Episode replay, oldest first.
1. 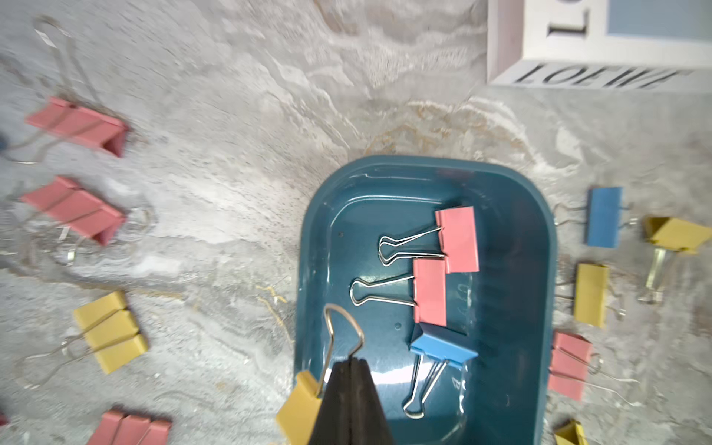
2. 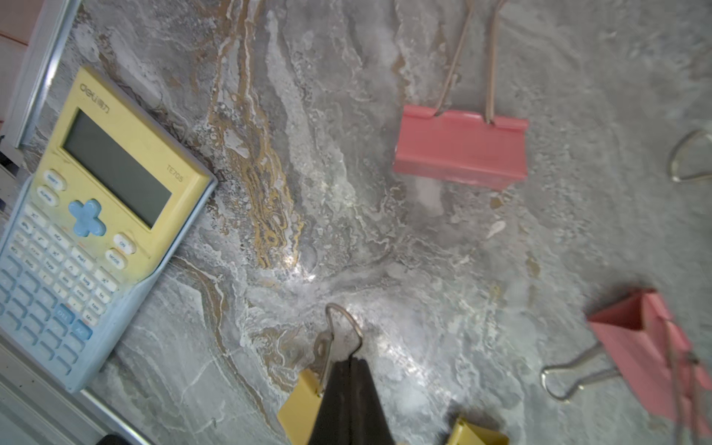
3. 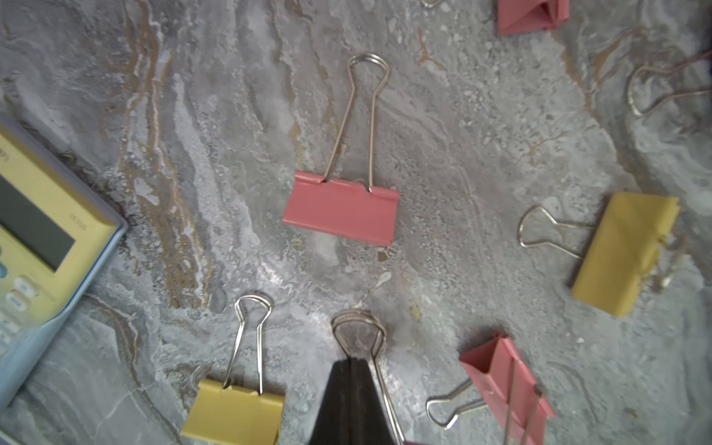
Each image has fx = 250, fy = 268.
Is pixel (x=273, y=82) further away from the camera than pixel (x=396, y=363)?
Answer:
no
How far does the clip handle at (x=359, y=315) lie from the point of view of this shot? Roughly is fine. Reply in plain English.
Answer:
Close to 14 cm.
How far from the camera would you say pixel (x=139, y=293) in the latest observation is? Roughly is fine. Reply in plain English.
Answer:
Estimated at 14 cm.
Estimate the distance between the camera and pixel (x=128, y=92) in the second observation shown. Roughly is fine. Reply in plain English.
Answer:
The camera is 13 cm from pixel (x=128, y=92) in the second observation shown.
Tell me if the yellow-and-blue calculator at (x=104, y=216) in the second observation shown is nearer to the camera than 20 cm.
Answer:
yes
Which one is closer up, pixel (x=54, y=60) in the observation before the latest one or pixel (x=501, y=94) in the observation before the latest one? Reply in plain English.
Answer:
Pixel (x=501, y=94) in the observation before the latest one is closer.
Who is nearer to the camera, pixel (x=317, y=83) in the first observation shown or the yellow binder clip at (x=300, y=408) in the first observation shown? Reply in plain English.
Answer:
The yellow binder clip at (x=300, y=408) in the first observation shown is the nearer one.
